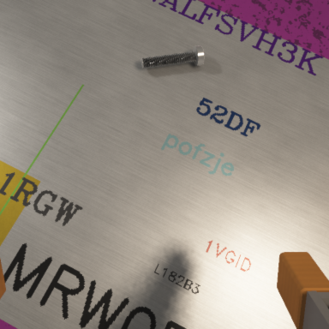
From the lens, the spot at [181, 123] is about 20.3 cm away.
In camera coordinates, the spot at [228, 164] has a depth of 19.8 cm.
In this image, the depth of the spot at [270, 228] is roughly 19.0 cm.
The front-to-back separation from the spot at [78, 219] back to the spot at [182, 19] is 4.3 cm.
The camera sees the bolt seen at [176, 58] at a depth of 20.6 cm.
